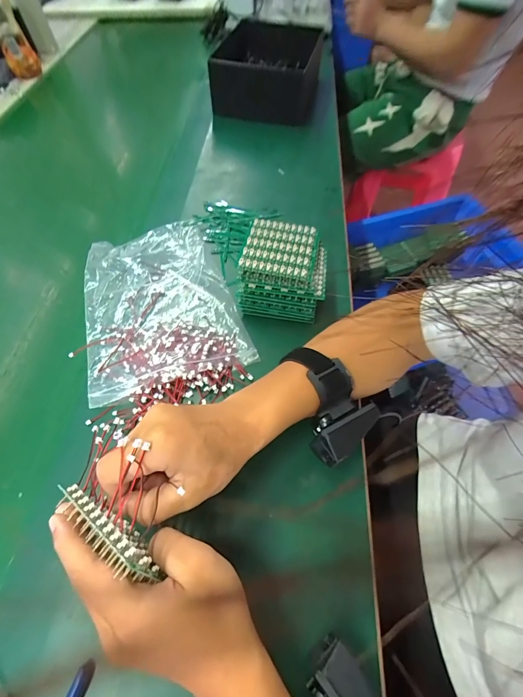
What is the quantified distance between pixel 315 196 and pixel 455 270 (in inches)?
24.04

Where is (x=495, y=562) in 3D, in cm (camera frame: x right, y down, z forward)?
(26.3, 24.2, 36.6)

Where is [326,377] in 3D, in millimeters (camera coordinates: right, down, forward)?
(56, 25, 277)

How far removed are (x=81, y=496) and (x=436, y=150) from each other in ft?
4.770

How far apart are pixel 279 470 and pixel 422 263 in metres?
0.825

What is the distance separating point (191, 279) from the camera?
41.8 centimetres

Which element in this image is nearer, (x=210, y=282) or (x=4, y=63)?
(x=210, y=282)

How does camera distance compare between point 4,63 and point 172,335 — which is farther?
point 4,63

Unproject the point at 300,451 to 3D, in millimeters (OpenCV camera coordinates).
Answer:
(36, 95, 301)

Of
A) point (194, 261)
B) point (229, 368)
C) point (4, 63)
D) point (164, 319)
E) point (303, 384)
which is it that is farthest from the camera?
point (4, 63)

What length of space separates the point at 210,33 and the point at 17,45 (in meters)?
0.453

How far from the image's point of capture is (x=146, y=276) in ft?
1.366

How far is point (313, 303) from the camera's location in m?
0.361

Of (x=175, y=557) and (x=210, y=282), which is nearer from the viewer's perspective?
(x=175, y=557)

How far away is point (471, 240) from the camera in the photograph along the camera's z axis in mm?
943

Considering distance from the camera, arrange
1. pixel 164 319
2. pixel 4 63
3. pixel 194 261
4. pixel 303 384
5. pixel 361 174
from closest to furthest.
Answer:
pixel 303 384 → pixel 164 319 → pixel 194 261 → pixel 4 63 → pixel 361 174

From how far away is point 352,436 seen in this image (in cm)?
30.0

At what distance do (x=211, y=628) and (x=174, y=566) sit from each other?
0.039 m

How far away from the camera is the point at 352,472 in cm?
30.2

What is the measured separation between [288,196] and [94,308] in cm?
36.2

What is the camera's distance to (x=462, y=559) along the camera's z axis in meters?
0.383

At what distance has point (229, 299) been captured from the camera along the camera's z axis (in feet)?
1.317

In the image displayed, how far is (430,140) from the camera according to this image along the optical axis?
1.118 m
